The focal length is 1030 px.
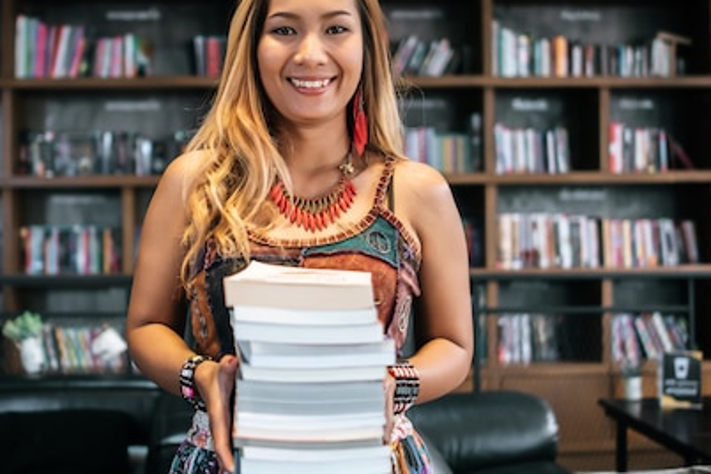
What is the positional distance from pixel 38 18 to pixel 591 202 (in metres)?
2.87

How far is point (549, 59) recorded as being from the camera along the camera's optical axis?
16.0 ft

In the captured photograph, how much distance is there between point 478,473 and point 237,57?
7.47 ft

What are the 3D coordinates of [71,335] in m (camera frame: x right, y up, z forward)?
(-1.27, -0.44, 4.55)

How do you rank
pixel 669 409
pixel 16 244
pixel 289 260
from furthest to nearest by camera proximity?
pixel 16 244 → pixel 669 409 → pixel 289 260

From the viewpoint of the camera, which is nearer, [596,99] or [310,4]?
[310,4]

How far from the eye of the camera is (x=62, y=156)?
182 inches

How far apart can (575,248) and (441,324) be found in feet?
12.5

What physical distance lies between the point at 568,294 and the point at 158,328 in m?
4.16

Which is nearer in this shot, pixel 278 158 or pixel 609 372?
pixel 278 158

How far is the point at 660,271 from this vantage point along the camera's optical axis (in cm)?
474

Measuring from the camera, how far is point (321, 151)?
4.02 feet

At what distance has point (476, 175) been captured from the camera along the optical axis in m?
4.72

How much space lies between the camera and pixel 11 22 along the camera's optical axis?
4494 millimetres

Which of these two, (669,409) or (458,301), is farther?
(669,409)

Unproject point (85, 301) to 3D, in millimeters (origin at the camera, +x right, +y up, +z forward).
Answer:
(-1297, -311, 4899)

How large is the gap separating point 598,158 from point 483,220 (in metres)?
0.61

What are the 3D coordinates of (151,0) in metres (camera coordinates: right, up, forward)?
(-0.98, 1.13, 4.84)

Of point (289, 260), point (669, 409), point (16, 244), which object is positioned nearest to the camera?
point (289, 260)

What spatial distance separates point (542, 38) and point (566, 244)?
1.03 meters

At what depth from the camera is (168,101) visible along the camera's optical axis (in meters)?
4.93

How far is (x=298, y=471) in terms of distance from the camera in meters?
0.86

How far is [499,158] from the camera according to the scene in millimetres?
4873
